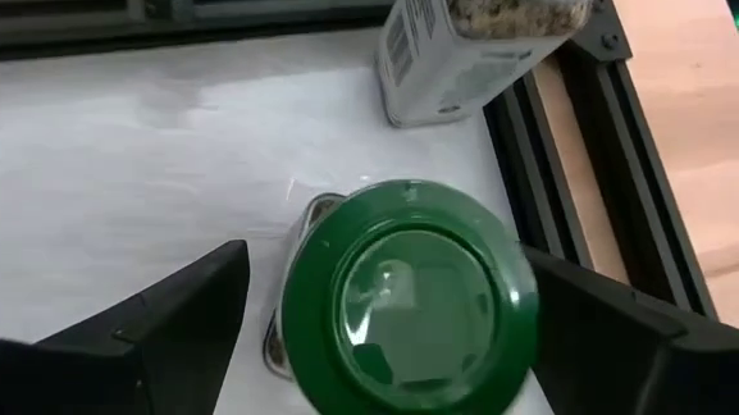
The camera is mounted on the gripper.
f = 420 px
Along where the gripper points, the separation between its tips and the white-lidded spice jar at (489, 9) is 2.8cm.
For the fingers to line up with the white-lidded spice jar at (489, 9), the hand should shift 3.2cm right.
